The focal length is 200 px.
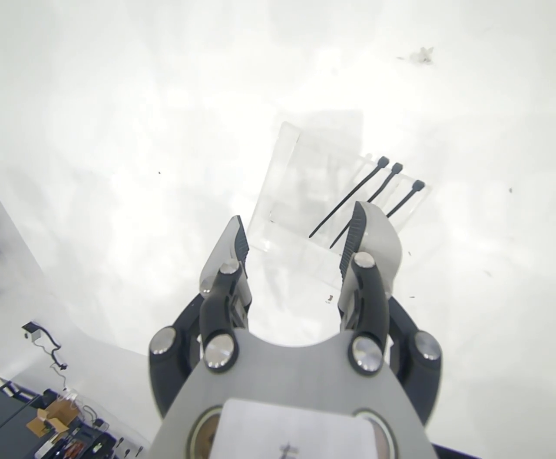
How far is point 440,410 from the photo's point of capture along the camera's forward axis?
219 mm

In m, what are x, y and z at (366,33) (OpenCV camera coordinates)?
(0.045, -0.114, 0.123)

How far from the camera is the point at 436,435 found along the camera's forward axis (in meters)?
0.236

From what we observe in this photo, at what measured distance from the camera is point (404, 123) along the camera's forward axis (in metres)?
0.134

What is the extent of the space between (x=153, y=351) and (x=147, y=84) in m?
0.204

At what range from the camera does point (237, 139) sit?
0.545ft

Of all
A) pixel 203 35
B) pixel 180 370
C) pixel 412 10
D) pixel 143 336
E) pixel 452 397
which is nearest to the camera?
pixel 180 370

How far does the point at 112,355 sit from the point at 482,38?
2.097 feet

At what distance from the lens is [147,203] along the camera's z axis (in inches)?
8.43

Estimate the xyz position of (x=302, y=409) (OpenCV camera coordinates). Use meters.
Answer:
(0.003, 0.060, 0.060)

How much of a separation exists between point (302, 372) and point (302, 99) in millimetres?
159

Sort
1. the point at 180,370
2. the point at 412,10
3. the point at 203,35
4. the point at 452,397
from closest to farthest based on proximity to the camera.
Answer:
1. the point at 180,370
2. the point at 412,10
3. the point at 203,35
4. the point at 452,397

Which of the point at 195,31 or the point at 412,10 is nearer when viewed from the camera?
the point at 412,10

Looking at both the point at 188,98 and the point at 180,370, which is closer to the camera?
the point at 180,370

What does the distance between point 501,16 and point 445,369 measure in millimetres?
285

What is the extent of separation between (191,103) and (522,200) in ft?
0.853

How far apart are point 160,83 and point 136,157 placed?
0.256 ft

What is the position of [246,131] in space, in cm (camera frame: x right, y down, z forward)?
(-4.0, -7.0, 16.2)

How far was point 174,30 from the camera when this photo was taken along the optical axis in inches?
5.82

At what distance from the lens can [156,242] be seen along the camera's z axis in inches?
9.18

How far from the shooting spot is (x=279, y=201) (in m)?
0.177

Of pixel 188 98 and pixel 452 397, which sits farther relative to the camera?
pixel 452 397

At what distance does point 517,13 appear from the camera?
0.104 metres
